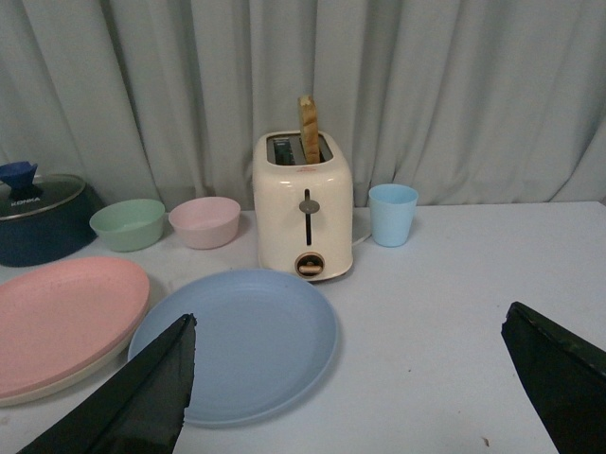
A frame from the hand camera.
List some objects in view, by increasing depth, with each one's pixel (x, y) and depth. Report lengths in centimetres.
- blue plate: [265, 338]; 44.3 cm
- cream toaster: [304, 211]; 44.8 cm
- pink plate: [61, 322]; 47.2 cm
- bread slice: [307, 109]; 51.0 cm
- dark blue pot: [46, 221]; 56.6 cm
- light blue cup: [392, 206]; 57.0 cm
- gray curtain: [453, 101]; 61.1 cm
- green bowl: [130, 225]; 67.8 cm
- pink bowl: [204, 223]; 68.6 cm

